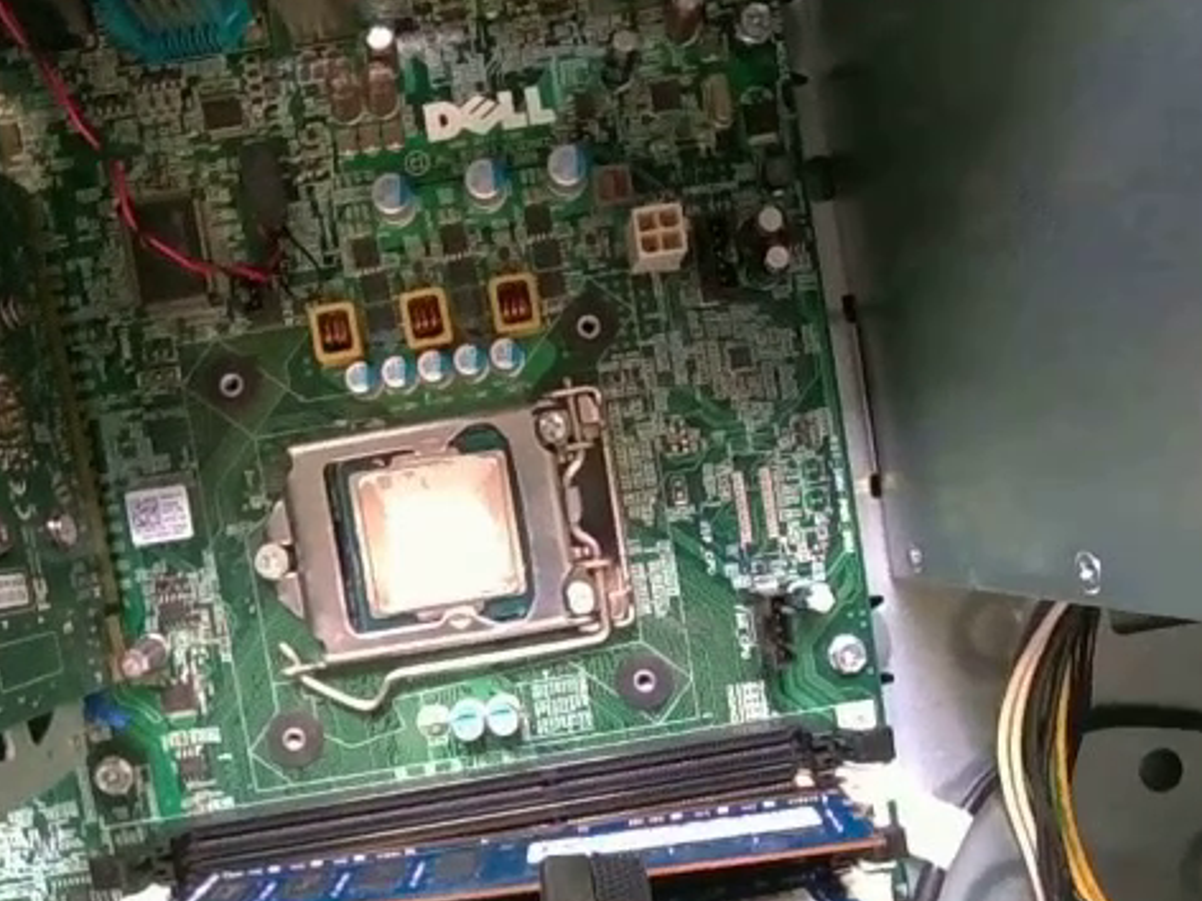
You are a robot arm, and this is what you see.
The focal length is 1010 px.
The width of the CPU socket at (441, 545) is 51 mm.
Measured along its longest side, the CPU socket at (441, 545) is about 73 mm.
